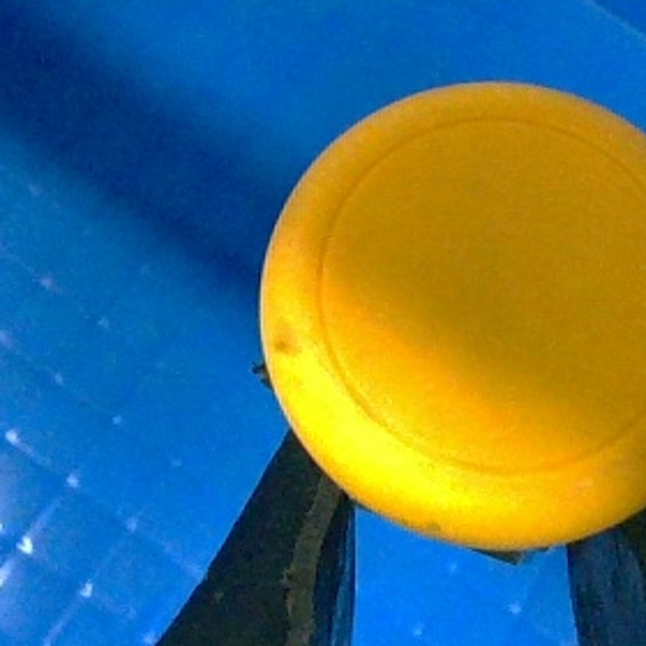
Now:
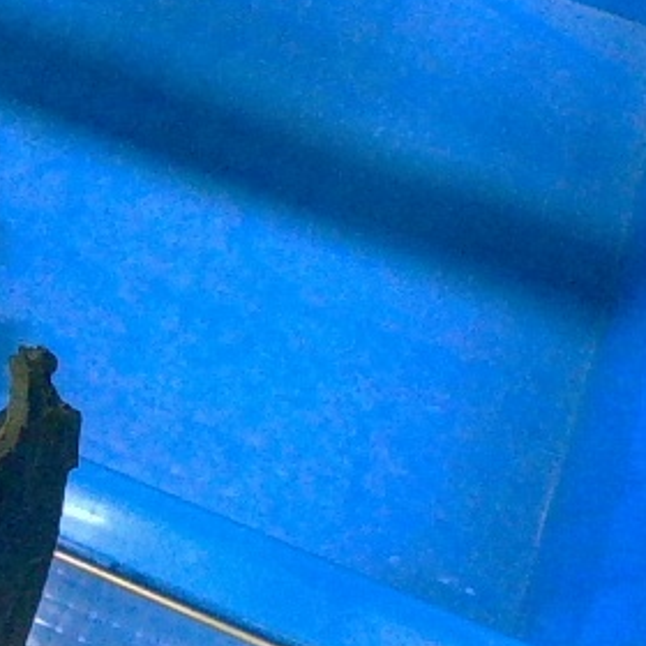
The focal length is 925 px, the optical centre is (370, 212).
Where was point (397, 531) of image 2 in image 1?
out of view
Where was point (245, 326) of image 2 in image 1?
[422, 639]
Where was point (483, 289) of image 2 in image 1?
out of view
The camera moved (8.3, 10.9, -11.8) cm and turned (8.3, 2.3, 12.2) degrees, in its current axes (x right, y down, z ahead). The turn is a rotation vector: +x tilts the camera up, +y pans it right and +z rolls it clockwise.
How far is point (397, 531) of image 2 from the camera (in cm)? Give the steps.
Same point in image 1: out of view, so can't triangulate
Estimated depth ≈ 33.0 cm
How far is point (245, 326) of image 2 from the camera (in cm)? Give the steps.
Same point in image 1: (422, 639)
Lens distortion: small
With the camera's turn undone = (422, 639) rotated by (-8.3, -2.3, -12.2) degrees = (499, 793)
Shift in y = 793 − 326 = 467 px
Pixels from centre = 793 − 212 = 581 px
Depth = (focal length × move down − pixels from centre × move ahead) ÷ shift = (925 × 10.9 − 581 × (-11.8)) ÷ 467 = (10082.5 − (-6855.8)) ÷ 467 = 16938.3 ÷ 467 = 36.3 cm
